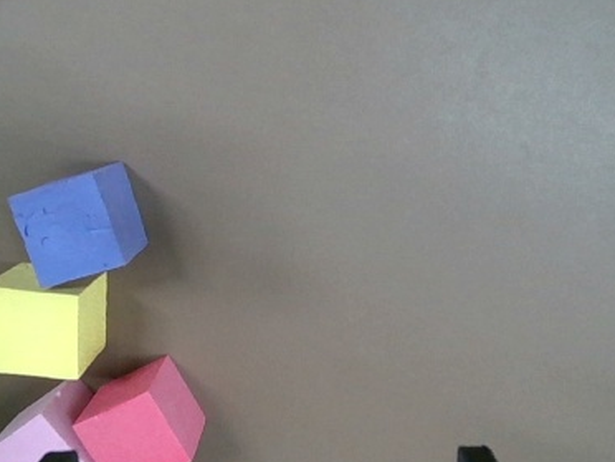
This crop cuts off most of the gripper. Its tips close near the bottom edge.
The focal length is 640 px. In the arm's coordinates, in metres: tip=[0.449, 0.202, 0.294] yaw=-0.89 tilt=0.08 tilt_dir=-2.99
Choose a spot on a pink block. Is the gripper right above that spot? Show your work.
Pink block: at (141, 426)
Going straight down, the gripper lands at: (309, 230)
Gap right in the picture ≈ -0.112 m
Gap up in the picture ≈ -0.121 m
Picture right, in the arm's axes = (cos(yaw), sin(yaw)) = (cos(-0.89), sin(-0.89)) = (0.629, -0.777)
Picture up, in the arm's axes = (-sin(yaw), cos(yaw)) = (0.777, 0.629)
Move = gap right × picture right + gap up × picture up = -0.112 × (0.629, -0.777) + (-0.121) × (0.777, 0.629) = (-0.164, 0.011) m
Goal = tip + move = (0.449, 0.202) + (-0.164, 0.011) = (0.285, 0.213) m
Length of the move = √((-0.164)² + 0.011²) = 0.164 m
Lined up (within 0.02 m)? 0.164 ≥ 0.02, so no
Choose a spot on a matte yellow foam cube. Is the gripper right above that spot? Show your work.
Matte yellow foam cube: at (42, 332)
Going straight down, the gripper lands at: (309, 230)
Gap right in the picture ≈ -0.172 m
Gap up in the picture ≈ -0.054 m
Picture right, in the arm's axes = (cos(yaw), sin(yaw)) = (cos(-0.89), sin(-0.89)) = (0.629, -0.777)
Picture up, in the arm's axes = (-sin(yaw), cos(yaw)) = (0.777, 0.629)
Move = gap right × picture right + gap up × picture up = -0.172 × (0.629, -0.777) + (-0.054) × (0.777, 0.629) = (-0.150, 0.100) m
Goal = tip + move = (0.449, 0.202) + (-0.150, 0.100) = (0.299, 0.302) m
Length of the move = √((-0.150)² + 0.100²) = 0.180 m
Lined up (within 0.02 m)? 0.180 ≥ 0.02, so no
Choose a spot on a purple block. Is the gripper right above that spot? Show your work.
Purple block: at (80, 224)
Going straight down, the gripper lands at: (309, 230)
Gap right in the picture ≈ -0.141 m
Gap up in the picture ≈ 0.016 m
Picture right, in the arm's axes = (cos(yaw), sin(yaw)) = (cos(-0.89), sin(-0.89)) = (0.629, -0.777)
Picture up, in the arm's axes = (-sin(yaw), cos(yaw)) = (0.777, 0.629)
Move = gap right × picture right + gap up × picture up = -0.141 × (0.629, -0.777) + 0.016 × (0.777, 0.629) = (-0.076, 0.120) m
Goal = tip + move = (0.449, 0.202) + (-0.076, 0.120) = (0.373, 0.322) m
Length of the move = √((-0.076)² + 0.120²) = 0.142 m
Lined up (within 0.02 m)? 0.142 ≥ 0.02, so no
